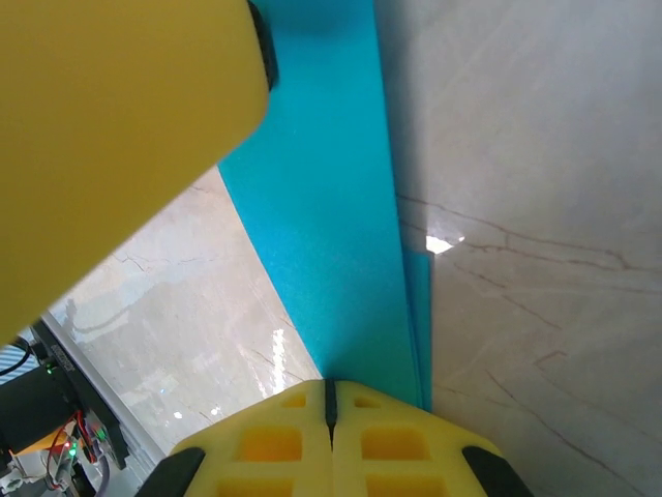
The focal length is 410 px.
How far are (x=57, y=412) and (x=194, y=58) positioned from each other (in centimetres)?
43.7

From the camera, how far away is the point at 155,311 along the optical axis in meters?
0.163

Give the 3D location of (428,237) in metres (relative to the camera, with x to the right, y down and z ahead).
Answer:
(0.016, -0.002, 0.062)

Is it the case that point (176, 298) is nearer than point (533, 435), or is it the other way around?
point (533, 435)

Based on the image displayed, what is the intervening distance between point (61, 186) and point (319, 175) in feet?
0.147

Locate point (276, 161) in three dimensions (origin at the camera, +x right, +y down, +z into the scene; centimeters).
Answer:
(-0.9, -1.6, 7.5)

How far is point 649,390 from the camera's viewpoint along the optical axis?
0.049 meters

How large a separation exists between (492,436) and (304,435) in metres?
0.032

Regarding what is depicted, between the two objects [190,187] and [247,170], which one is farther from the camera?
[190,187]

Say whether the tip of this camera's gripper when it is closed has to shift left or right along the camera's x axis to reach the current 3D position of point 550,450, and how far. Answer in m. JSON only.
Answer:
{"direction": "right", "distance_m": 0.033}

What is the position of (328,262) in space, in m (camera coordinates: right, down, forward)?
(0.000, 0.002, 0.077)

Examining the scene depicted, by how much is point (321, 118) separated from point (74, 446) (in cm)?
47.5

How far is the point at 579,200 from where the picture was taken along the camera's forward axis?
0.152 ft

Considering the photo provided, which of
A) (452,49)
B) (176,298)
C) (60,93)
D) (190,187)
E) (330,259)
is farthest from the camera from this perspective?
(176,298)

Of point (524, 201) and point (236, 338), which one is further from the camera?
point (236, 338)

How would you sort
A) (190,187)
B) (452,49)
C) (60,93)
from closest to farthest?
(60,93) < (452,49) < (190,187)

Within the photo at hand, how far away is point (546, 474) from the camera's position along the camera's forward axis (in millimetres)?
64

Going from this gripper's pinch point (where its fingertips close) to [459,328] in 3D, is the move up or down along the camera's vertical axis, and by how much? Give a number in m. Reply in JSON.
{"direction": "up", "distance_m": 0.022}

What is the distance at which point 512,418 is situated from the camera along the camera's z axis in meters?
0.064

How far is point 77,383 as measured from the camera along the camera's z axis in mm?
363

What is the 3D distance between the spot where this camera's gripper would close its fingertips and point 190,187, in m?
0.065

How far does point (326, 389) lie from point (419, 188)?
0.047 meters

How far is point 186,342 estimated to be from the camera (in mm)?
152

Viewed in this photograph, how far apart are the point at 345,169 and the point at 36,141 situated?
0.045m

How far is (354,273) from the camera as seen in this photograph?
0.073 m

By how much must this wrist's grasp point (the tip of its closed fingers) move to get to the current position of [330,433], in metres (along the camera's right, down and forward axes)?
(-0.001, -0.005, -0.026)

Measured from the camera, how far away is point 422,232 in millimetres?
63
